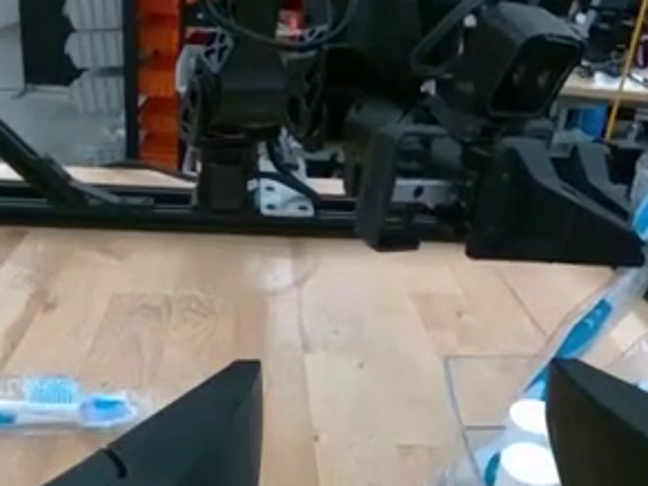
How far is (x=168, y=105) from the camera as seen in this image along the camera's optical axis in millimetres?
2538

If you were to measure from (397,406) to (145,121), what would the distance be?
90.92 inches

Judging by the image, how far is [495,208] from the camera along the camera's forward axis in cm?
32.8

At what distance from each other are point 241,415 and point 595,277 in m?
0.615

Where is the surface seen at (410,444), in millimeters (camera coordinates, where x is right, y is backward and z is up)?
(50, -407, -115)

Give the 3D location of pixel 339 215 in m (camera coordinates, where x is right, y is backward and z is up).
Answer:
(0.015, -0.689, 0.026)

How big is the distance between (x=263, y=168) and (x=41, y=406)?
1.156 ft

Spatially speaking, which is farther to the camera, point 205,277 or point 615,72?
point 615,72

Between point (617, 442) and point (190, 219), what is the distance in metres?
0.601

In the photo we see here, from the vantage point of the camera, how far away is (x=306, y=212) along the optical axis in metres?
0.682

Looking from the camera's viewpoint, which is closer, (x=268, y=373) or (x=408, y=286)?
(x=268, y=373)

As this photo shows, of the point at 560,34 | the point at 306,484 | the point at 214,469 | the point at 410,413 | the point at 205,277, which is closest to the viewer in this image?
the point at 214,469

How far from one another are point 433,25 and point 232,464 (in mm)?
333

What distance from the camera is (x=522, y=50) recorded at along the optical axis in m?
0.322

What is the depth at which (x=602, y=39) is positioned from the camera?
2.836 m

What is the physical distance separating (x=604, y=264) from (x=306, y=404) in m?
0.201

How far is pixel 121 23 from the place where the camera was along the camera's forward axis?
2479mm

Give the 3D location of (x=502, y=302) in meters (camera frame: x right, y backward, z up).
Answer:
(0.145, -0.583, -0.048)

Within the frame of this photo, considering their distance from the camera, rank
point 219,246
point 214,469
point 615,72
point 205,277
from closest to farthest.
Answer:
1. point 214,469
2. point 205,277
3. point 219,246
4. point 615,72

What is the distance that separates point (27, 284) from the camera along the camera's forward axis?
54.6 cm

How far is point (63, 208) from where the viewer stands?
650mm

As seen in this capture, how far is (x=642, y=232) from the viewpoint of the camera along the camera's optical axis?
297 millimetres

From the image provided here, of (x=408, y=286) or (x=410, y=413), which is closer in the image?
(x=410, y=413)
